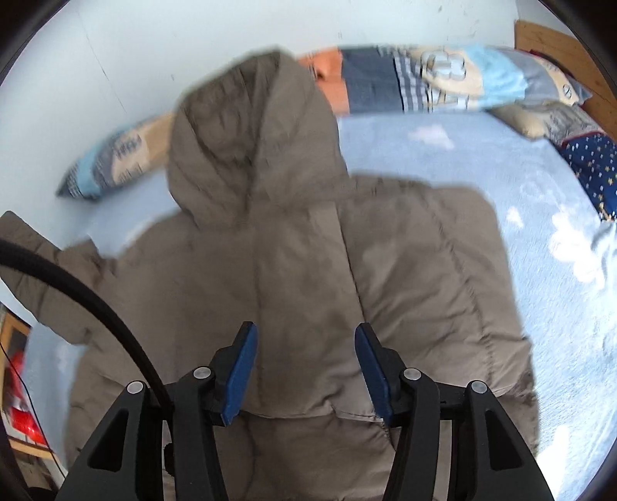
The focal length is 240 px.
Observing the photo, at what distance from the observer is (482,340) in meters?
0.101

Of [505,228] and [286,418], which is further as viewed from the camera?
[505,228]

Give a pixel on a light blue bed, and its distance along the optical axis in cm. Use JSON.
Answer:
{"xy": [482, 162], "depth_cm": 27.2}

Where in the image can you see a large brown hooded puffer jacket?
(309, 262)

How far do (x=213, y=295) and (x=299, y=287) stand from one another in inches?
3.35

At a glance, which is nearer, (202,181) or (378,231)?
(378,231)

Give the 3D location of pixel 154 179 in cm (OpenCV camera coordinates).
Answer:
(-41.4, -23.5, 52.5)

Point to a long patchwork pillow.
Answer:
(444, 77)

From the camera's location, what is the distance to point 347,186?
0.243 metres

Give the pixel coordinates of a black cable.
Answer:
[96, 301]

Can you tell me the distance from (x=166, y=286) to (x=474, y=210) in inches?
12.25

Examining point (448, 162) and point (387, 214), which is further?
point (448, 162)

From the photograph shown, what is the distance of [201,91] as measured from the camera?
291mm

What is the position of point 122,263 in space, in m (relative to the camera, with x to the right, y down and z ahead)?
(-0.286, -0.002, 0.289)

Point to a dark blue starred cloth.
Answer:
(590, 162)

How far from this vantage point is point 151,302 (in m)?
0.223

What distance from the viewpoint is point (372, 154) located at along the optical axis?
1.130 ft

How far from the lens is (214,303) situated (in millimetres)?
202

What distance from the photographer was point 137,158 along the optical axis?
0.523m

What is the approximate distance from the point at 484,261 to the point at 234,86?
0.417 meters

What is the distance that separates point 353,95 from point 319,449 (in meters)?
0.567

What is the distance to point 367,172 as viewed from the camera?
0.319 meters
